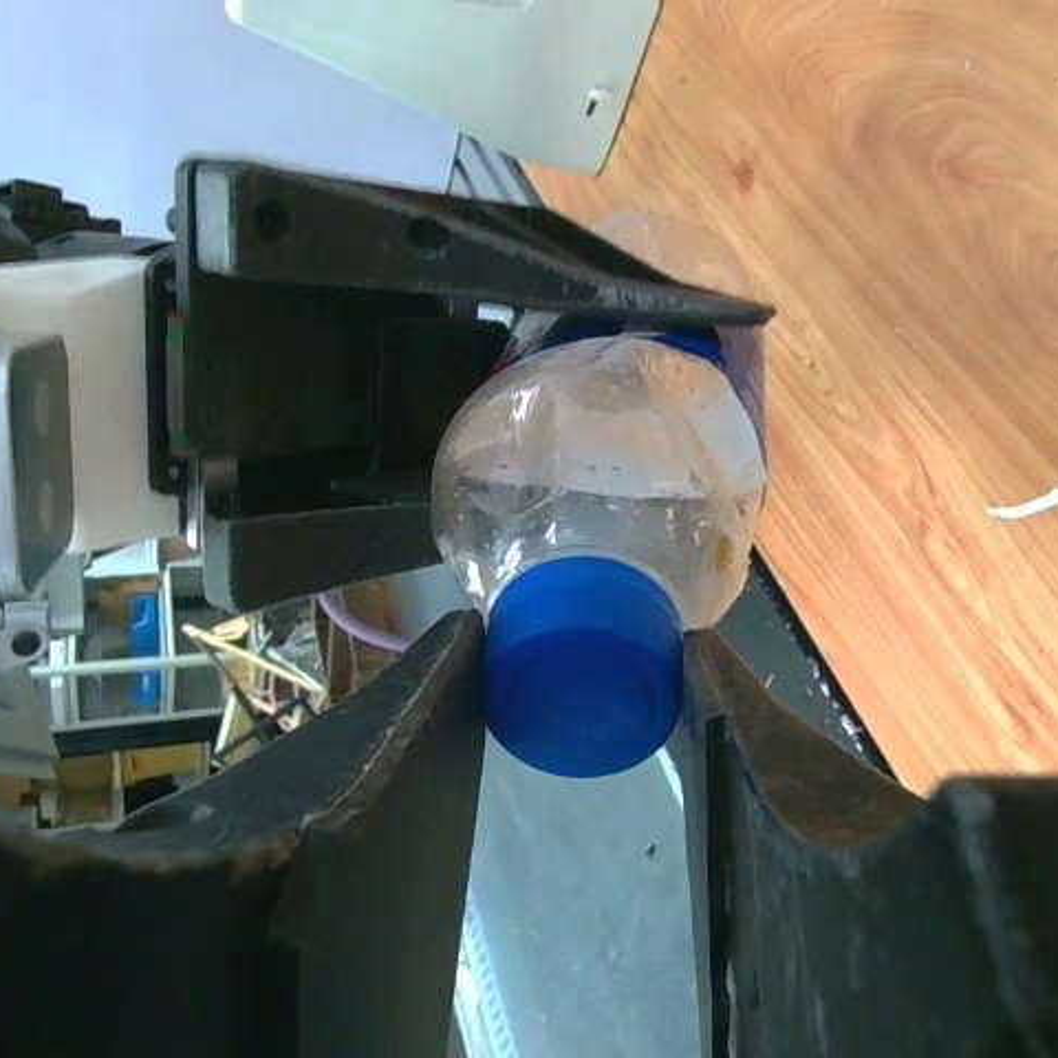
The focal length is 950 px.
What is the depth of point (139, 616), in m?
4.127
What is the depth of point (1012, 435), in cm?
29.3
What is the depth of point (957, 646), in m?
0.313
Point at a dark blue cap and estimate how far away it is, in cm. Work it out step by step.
Location: (583, 679)
Edge pixels: (583, 556), (583, 776)
Apparent span = 776 - 556 = 220 px
Physical span ~ 3.2 cm
Distance = focal length * physical span / apparent span = 950 * 3.2 / 220 = 13.8 cm
